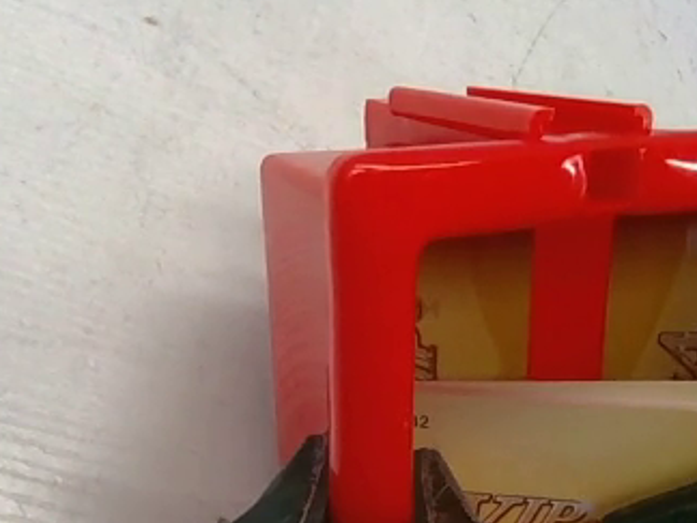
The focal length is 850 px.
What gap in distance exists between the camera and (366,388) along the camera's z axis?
10.0cm

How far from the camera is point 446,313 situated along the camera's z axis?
173 mm

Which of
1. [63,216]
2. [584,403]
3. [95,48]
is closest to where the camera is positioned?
[584,403]

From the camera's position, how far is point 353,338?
99 mm

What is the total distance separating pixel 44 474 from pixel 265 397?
0.054m

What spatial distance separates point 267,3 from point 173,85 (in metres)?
0.045

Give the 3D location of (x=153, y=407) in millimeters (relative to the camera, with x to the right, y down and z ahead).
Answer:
(-44, 34, 194)

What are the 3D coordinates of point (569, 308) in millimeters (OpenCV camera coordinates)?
(46, 10, 175)

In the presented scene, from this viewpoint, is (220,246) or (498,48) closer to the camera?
(220,246)

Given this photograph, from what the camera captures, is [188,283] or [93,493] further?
[188,283]

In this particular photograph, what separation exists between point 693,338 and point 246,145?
12.5 centimetres

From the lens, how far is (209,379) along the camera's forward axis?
0.202m

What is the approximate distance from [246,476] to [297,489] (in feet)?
0.279

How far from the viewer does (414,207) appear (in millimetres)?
97

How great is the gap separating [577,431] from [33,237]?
12.7 cm

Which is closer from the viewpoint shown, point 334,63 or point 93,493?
point 93,493

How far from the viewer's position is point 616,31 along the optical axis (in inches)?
13.04

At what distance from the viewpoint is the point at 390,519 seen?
105 mm

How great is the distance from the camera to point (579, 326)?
17.5 cm

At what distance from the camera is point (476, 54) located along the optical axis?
289 mm

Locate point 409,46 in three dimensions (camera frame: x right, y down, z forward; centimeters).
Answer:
(2.0, -6.7, 27.7)

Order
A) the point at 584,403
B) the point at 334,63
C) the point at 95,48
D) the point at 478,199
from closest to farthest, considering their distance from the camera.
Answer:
the point at 478,199, the point at 584,403, the point at 95,48, the point at 334,63

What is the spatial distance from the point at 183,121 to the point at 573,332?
116 millimetres
